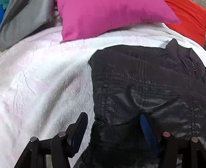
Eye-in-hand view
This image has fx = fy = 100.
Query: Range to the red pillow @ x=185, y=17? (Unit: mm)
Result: 394 mm or so.
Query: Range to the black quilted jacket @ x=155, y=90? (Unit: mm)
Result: 129 mm or so.
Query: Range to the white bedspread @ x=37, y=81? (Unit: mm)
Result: 177 mm or so.
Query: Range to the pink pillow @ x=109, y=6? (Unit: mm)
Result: 205 mm or so.
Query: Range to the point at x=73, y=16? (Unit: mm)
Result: 215 mm or so.
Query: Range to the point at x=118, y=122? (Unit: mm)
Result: 109 mm or so.
